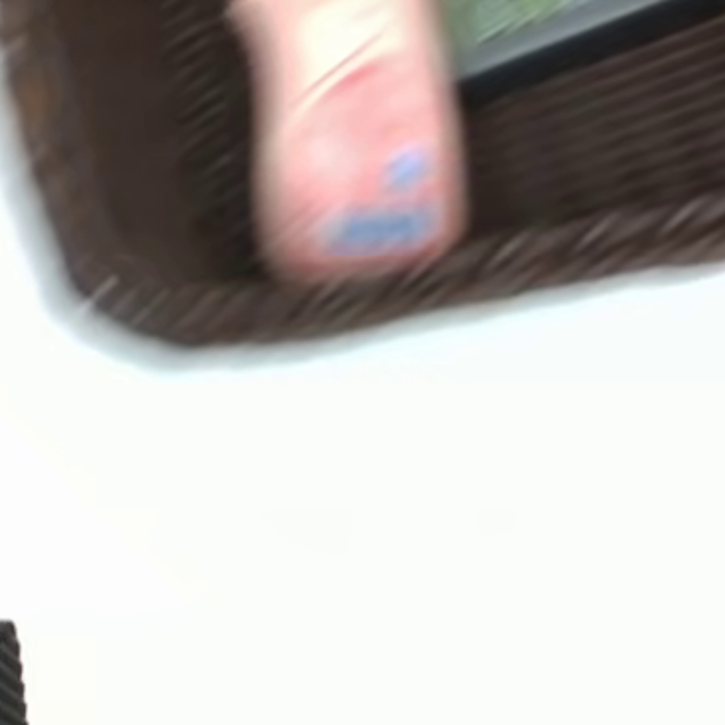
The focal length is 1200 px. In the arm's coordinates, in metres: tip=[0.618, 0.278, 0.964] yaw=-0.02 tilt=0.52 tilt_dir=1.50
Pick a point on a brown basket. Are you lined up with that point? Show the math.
Brown basket: pixel (510, 270)
Spot straight below the gripper: (349, 548)
Error right in the image: about 0.035 m
Error up in the image: about 0.066 m
Image right, in the arm's axes = (cos(yaw), sin(yaw)) = (cos(-0.02), sin(-0.02)) = (1.000, -0.020)
Image up, in the arm's axes = (-sin(yaw), cos(yaw)) = (0.020, 1.000)
Move = error right * image right + error up * image up = 0.035 * (1.000, -0.020) + 0.066 * (0.020, 1.000) = (0.036, 0.065) m
Target = tip + move = (0.618, 0.278) + (0.036, 0.065) = (0.654, 0.343) m
Distance to move = sqrt(0.036^2 + 0.065^2) = 0.074 m
Lined up (within 0.02 m)? 0.074 >= 0.02, so no
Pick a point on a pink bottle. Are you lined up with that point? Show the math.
Pink bottle: pixel (347, 121)
Spot straight below the gripper: (349, 548)
Error right in the image: about -0.001 m
Error up in the image: about 0.114 m
Image right, in the arm's axes = (cos(yaw), sin(yaw)) = (cos(-0.02), sin(-0.02)) = (1.000, -0.020)
Image up, in the arm's axes = (-sin(yaw), cos(yaw)) = (0.020, 1.000)
Move = error right * image right + error up * image up = -0.001 * (1.000, -0.020) + 0.114 * (0.020, 1.000) = (0.001, 0.114) m
Target = tip + move = (0.618, 0.278) + (0.001, 0.114) = (0.619, 0.392) m
Distance to move = sqrt(0.001^2 + 0.114^2) = 0.114 m
Lined up (within 0.02 m)? 0.114 >= 0.02, so no
